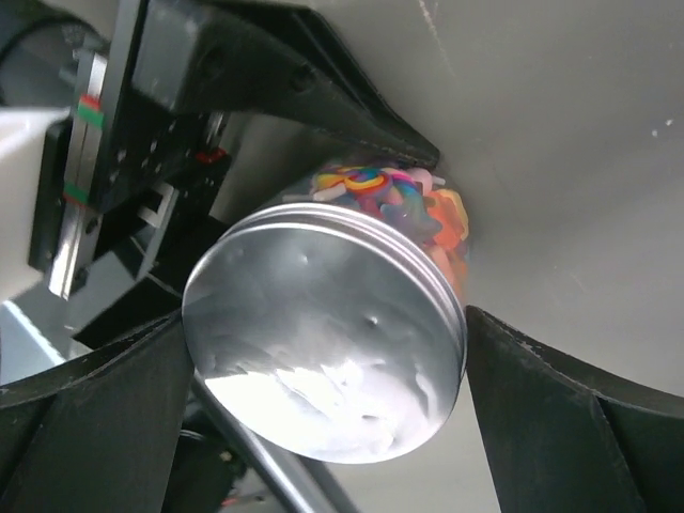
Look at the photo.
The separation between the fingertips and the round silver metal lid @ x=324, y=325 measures 4.3 centimeters.
